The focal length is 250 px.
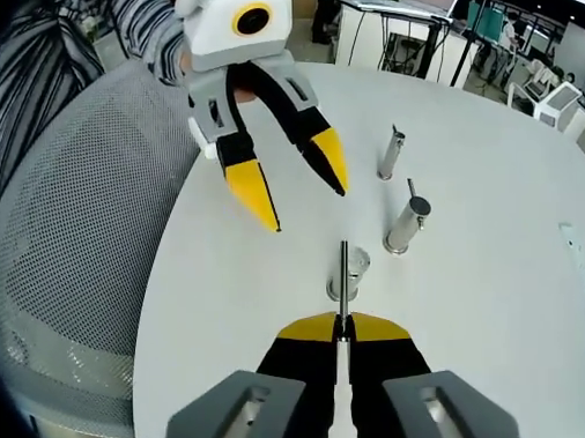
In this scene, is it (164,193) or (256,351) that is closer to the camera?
(256,351)

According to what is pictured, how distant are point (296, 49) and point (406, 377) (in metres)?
3.431

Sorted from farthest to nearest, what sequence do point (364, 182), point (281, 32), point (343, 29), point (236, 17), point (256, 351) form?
point (343, 29)
point (364, 182)
point (256, 351)
point (281, 32)
point (236, 17)

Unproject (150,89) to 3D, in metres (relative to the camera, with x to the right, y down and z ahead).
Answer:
(-0.189, -0.158, 0.242)

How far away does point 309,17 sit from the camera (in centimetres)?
360.1

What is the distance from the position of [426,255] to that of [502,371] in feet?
0.509

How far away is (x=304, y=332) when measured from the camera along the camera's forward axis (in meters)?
0.092

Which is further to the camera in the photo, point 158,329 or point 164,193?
point 164,193

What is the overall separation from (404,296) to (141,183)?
0.985ft

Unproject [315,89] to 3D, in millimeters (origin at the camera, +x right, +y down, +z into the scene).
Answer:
(35, -238, 405)

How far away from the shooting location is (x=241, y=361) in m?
0.168

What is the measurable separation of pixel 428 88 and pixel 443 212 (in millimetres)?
381

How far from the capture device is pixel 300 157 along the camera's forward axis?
295 mm

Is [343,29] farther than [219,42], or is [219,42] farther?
[343,29]

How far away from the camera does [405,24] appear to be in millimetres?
1311

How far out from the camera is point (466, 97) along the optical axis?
0.441m

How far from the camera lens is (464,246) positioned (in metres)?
0.217

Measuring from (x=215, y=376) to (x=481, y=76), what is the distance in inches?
182.99

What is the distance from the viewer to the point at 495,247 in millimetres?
212

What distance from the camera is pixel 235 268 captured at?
214mm

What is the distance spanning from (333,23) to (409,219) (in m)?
3.862

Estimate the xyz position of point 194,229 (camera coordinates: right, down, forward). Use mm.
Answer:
(-101, 11, 238)

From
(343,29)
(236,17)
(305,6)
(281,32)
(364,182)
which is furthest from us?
(305,6)
